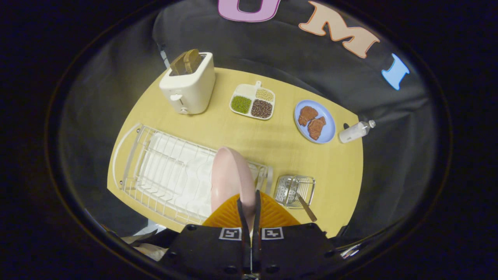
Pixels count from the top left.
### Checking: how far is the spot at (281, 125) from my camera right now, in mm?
441mm

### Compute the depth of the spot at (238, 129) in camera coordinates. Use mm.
416mm

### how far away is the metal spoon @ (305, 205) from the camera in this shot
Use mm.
254mm

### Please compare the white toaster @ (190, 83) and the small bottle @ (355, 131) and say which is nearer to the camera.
the white toaster

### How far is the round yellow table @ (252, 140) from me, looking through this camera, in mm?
413mm

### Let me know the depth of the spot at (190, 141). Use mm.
378mm

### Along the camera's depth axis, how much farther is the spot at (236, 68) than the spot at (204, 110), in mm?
220mm

